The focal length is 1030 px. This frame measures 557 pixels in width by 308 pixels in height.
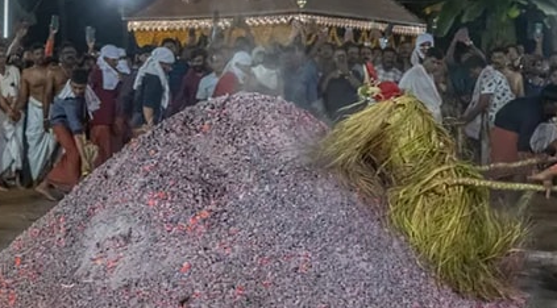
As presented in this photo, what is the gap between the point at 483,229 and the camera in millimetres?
5545

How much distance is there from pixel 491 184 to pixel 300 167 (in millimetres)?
991

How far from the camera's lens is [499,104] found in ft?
35.5

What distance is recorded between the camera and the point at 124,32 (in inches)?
1108

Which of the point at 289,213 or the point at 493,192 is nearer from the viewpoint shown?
the point at 289,213

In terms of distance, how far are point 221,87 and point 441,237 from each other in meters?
5.02

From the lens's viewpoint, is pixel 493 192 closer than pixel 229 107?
No

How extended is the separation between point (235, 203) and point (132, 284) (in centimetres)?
66

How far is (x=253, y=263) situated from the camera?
4.97 meters

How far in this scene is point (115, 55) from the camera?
36.2 feet

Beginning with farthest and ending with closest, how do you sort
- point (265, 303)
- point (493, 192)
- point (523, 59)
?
point (523, 59), point (493, 192), point (265, 303)

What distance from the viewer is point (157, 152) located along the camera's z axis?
18.3 feet

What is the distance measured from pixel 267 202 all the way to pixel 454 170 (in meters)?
1.03

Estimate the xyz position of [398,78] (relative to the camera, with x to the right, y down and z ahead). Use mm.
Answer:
(1438, -909, 12345)

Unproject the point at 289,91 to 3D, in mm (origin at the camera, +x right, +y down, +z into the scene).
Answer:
(118, -700, 11511)

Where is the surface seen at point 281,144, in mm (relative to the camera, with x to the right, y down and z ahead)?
(14, -53, 5501)

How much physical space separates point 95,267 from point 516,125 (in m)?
5.06

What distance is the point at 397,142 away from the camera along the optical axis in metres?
5.41

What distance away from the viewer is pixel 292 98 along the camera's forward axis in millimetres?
11419

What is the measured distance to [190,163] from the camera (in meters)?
5.42

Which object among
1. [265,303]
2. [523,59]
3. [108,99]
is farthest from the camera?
[523,59]

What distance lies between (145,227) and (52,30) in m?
9.38

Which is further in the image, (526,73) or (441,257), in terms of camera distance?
(526,73)
